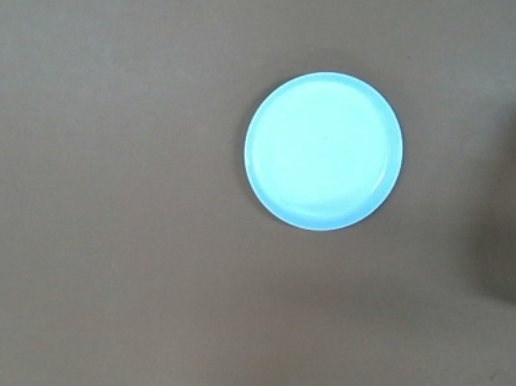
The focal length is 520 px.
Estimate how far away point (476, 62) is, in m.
0.601
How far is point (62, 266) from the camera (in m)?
0.672
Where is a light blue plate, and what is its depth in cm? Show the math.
Location: (324, 139)
Endpoints: (324, 72), (324, 230)
Size in pixels = 230 - 72 = 158 px
Actual size ≈ 18.6 cm
Depth = focal length * actual size / size in pixels = 520 * 18.6 / 158 = 61.2 cm
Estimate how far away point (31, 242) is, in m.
0.668
